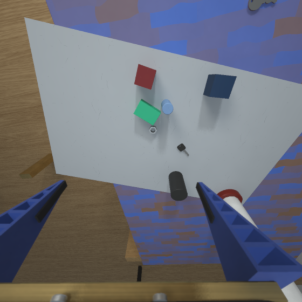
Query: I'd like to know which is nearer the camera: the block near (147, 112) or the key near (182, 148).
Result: block
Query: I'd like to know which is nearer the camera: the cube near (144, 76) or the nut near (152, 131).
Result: cube
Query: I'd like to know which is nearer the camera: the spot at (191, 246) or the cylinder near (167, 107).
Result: cylinder near (167, 107)
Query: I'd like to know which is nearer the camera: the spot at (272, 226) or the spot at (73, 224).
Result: spot at (272, 226)
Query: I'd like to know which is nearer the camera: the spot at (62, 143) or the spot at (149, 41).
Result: spot at (149, 41)
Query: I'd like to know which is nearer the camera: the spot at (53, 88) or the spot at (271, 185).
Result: spot at (53, 88)
